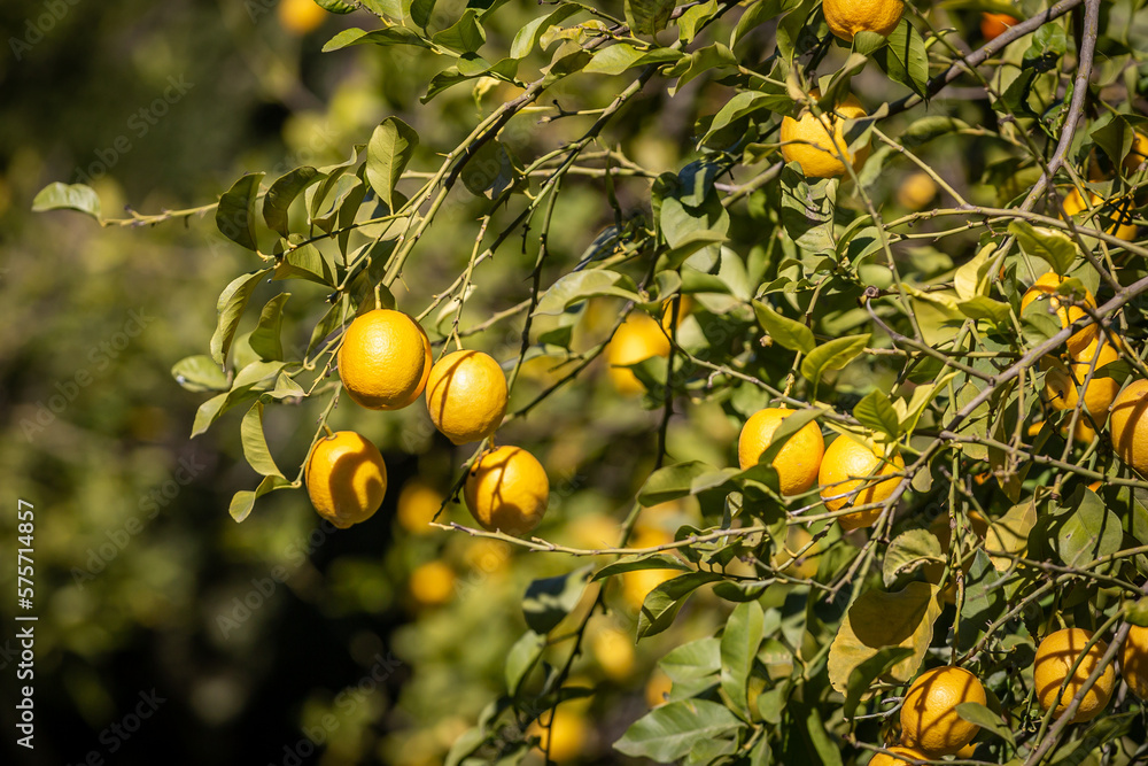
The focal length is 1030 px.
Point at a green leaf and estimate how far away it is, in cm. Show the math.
Position in the image: (741, 652)
Edges: (735, 710), (746, 602)
Size in pixels = sqrt((746 - 735)^2 + (710 - 602)^2) = 109 px
Real size ≈ 8.3 cm
Distance from the camera = focal length * real size / size in pixels = 1030 * 8.3 / 109 = 78.4 cm
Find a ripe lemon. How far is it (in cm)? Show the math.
Position in the image: (385, 360)
Edges: (382, 409), (387, 309)
Size in pixels = sqrt((387 - 382)^2 + (409 - 309)^2) = 100 px
Real size ≈ 7.1 cm
Distance from the camera = focal length * real size / size in pixels = 1030 * 7.1 / 100 = 73.1 cm
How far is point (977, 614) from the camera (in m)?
0.76
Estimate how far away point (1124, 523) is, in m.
0.72
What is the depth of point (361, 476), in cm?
78.7
